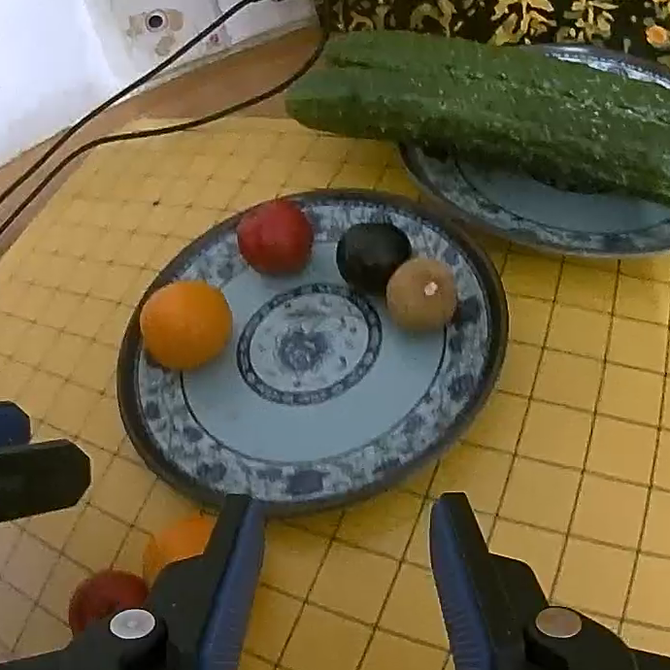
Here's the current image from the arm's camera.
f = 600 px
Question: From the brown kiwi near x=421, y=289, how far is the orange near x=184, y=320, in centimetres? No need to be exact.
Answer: roughly 9 centimetres

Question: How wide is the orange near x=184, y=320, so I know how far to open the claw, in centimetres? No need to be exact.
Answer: roughly 3 centimetres

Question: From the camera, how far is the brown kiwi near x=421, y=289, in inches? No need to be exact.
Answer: roughly 8 inches

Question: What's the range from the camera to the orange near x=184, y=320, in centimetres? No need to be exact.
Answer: roughly 21 centimetres

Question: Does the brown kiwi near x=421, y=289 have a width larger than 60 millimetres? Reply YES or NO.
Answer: NO

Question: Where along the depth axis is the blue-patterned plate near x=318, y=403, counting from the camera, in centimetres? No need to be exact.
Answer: roughly 21 centimetres

